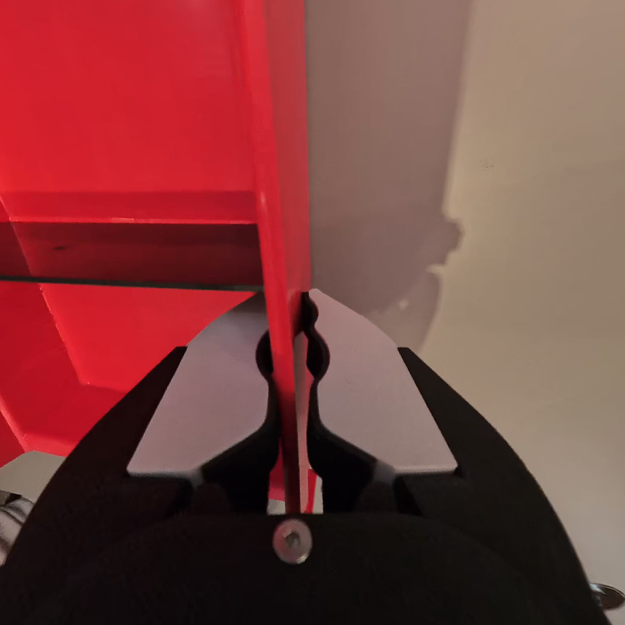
What is the distance between the camera and the spot at (x=617, y=268)? [mm] Format: JSON -> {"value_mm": 146}
Checking: how far is the spot at (x=611, y=210) from my camera right now? [mm] Format: JSON -> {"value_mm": 137}
depth of the spot at (x=488, y=338) relative to the spot at (x=250, y=277), how much more
[mm] Format: JSON -> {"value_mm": 63}
I'm wondering how far the spot at (x=488, y=338) is from the spot at (x=611, y=210). [mm] Format: JSON -> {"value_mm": 71}
Depth of the spot at (x=461, y=230) from the viewer? [mm] Format: JSON -> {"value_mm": 151}
In this picture, how far from the camera is the spot at (x=146, y=605)? [mm] Format: JSON -> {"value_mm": 43}
Estimate the distance between the camera and the spot at (x=489, y=313). [mm] Format: JSON -> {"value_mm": 167}
